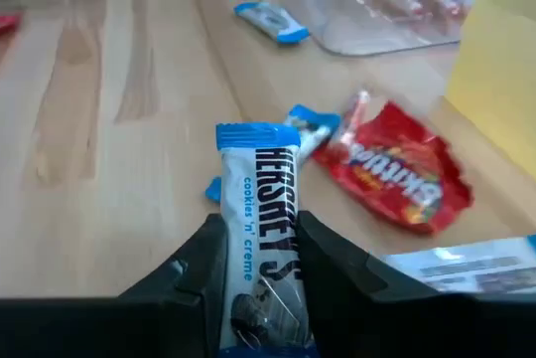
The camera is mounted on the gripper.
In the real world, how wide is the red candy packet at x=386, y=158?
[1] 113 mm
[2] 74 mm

2

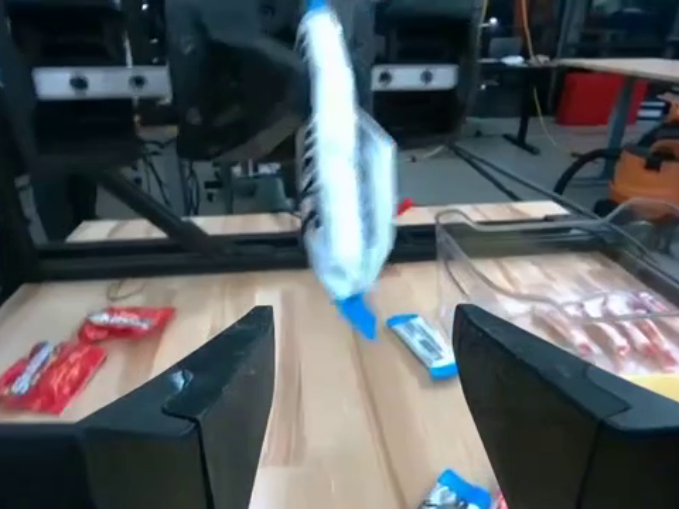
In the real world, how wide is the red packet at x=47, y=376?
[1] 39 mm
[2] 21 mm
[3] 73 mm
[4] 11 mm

3

